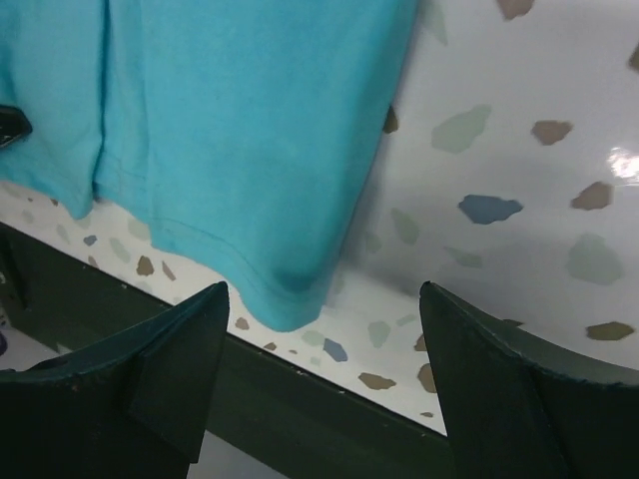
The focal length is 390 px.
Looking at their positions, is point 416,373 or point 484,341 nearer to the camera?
point 484,341

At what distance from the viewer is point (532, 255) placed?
0.440 feet

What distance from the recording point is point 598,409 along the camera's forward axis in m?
0.052

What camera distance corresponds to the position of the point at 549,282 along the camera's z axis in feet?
0.446

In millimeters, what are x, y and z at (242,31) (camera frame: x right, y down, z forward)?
(-30, -76, 138)

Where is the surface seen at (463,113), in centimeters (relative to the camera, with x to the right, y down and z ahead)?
(4.3, -4.1, 12.2)

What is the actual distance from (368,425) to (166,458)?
0.145 metres

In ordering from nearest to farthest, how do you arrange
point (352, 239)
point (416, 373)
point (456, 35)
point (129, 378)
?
point (129, 378) < point (456, 35) < point (352, 239) < point (416, 373)

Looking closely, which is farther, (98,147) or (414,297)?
(98,147)

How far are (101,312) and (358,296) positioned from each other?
21.0 centimetres

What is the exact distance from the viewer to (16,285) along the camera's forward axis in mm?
318

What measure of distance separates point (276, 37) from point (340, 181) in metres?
0.053

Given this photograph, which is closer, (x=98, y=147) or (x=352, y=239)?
(x=352, y=239)

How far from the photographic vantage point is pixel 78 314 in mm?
302

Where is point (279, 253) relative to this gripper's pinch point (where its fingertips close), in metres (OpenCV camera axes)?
(-0.019, -0.014, 0.016)

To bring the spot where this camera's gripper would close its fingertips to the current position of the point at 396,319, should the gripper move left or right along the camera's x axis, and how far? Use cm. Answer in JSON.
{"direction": "right", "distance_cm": 3.2}

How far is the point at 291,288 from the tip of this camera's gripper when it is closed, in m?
0.023

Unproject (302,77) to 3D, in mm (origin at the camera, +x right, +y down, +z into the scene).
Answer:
(-9, -57, 133)

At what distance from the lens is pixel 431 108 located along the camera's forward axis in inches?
4.93

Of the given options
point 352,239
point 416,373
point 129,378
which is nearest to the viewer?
point 129,378

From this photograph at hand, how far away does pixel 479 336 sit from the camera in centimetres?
9.2

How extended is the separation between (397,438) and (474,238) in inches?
5.02

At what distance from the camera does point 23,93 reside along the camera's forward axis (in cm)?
20.7

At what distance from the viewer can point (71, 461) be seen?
0.203 feet

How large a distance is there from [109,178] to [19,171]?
7.3 centimetres

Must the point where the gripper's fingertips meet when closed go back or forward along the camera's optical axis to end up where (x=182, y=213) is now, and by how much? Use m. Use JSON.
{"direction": "forward", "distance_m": 0.041}
